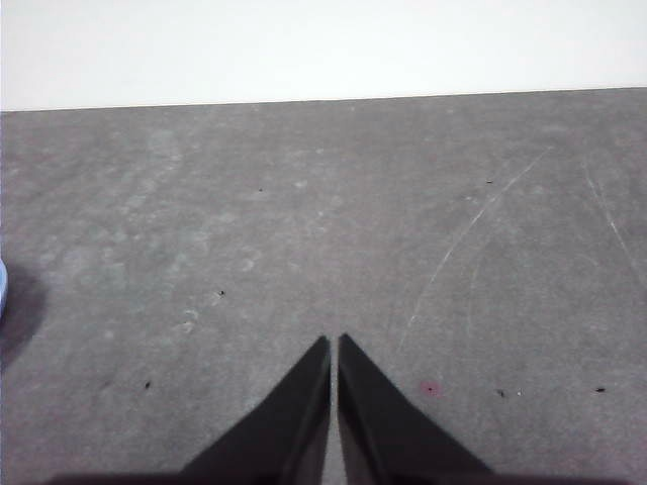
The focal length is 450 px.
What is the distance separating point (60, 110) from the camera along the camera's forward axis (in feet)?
2.29

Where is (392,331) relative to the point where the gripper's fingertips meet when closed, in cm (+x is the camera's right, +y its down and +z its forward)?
(3.8, 2.8, 16.5)

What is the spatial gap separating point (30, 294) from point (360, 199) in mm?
278

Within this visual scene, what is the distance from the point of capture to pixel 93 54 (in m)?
0.65

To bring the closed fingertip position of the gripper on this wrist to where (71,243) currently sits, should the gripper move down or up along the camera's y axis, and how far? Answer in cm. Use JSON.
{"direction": "up", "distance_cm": 2.8}

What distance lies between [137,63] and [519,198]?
55.5cm

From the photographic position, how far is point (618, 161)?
0.48 m

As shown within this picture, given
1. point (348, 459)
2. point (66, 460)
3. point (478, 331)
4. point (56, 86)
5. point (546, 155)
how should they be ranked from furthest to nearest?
point (56, 86)
point (546, 155)
point (478, 331)
point (66, 460)
point (348, 459)

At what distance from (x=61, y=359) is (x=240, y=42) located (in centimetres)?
50.6

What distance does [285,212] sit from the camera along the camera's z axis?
1.377ft

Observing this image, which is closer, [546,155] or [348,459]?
[348,459]

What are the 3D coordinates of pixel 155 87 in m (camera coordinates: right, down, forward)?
(-0.261, -0.228, 0.679)

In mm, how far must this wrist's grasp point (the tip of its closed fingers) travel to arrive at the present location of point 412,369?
154

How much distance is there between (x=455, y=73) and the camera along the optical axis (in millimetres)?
664

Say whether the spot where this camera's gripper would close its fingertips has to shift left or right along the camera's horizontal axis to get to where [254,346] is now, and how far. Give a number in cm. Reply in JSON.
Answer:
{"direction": "left", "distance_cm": 4.9}

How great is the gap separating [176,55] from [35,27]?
0.20 m

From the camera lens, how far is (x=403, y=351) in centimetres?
27.5

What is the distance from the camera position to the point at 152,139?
1.909 feet

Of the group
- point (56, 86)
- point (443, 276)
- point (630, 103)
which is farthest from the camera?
point (56, 86)

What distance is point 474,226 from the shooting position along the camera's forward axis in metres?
0.39

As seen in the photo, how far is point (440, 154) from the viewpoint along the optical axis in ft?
1.68

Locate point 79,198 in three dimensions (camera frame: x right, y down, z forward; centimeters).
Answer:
(-25.1, -4.2, 45.6)

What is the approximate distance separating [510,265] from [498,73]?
1.410ft

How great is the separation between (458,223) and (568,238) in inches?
3.35

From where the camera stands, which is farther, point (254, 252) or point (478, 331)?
point (254, 252)

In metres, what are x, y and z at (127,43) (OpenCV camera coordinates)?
(-0.287, -0.278, 0.645)
